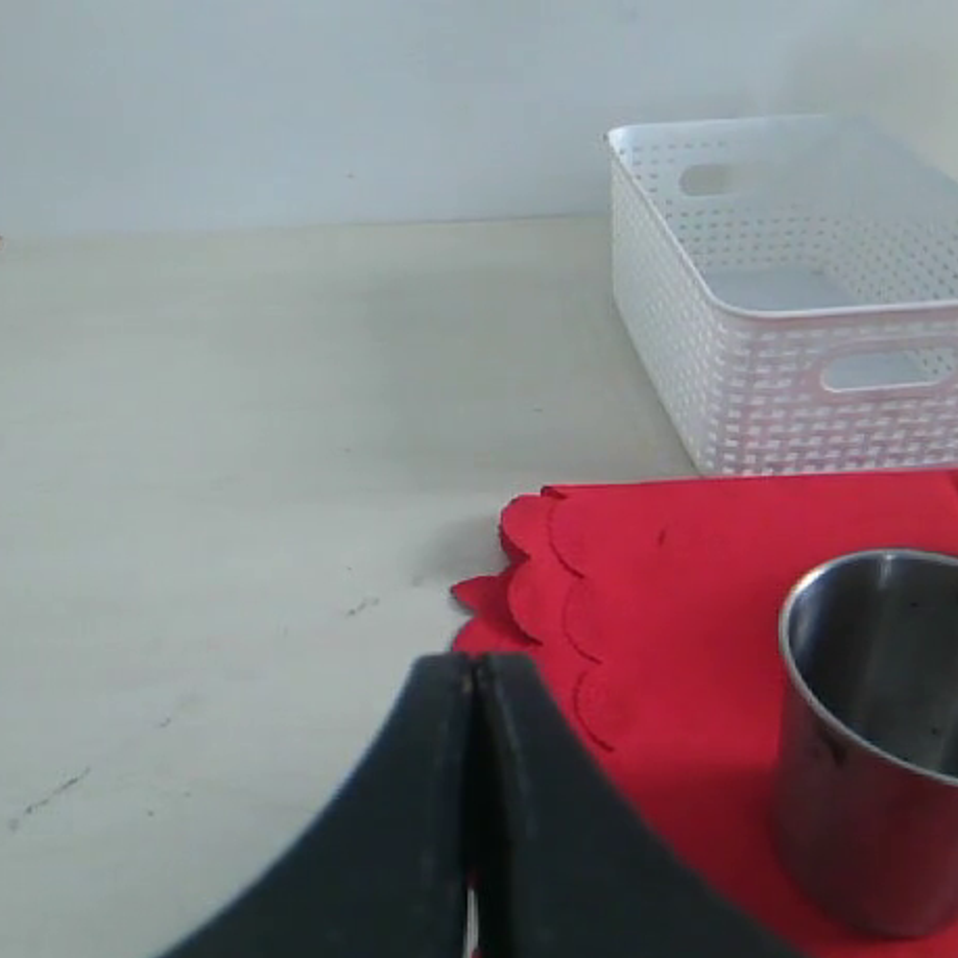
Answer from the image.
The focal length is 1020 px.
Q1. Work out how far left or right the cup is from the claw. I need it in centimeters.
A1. Estimate: 13.3 cm right.

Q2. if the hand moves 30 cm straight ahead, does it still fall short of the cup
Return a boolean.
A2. False

